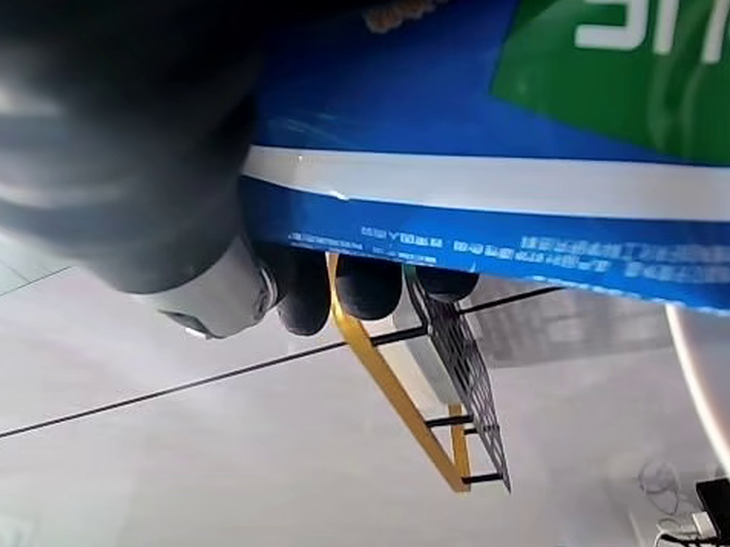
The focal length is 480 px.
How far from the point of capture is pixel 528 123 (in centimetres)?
7.3

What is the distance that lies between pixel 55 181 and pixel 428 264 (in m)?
0.06

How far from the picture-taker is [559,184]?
7.2cm

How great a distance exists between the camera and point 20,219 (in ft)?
0.22

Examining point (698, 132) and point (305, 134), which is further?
point (305, 134)

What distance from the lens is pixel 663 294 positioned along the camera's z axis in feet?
0.23

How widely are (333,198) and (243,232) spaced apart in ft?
0.07

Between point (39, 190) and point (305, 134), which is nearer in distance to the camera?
point (39, 190)

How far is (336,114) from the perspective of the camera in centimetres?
8.5

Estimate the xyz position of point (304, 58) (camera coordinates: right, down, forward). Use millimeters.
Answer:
(-11, -38, 86)

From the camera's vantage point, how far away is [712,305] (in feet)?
0.22

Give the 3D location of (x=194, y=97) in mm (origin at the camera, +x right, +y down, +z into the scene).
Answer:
(-25, -25, 68)

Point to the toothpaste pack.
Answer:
(514, 204)

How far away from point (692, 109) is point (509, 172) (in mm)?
23

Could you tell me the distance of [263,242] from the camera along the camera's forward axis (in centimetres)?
9.8

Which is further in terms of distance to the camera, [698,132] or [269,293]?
[269,293]

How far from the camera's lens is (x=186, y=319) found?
0.315 feet

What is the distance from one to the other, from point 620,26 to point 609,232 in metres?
0.03
